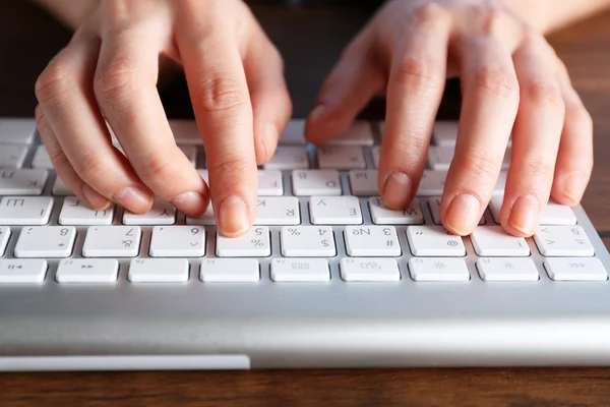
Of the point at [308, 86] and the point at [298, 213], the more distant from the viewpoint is the point at [308, 86].
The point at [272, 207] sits 30.1 cm from the camera.
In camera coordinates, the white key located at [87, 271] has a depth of 26.9 cm.
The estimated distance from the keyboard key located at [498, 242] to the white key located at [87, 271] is 11.9 cm.
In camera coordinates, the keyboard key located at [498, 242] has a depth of 28.8 cm.
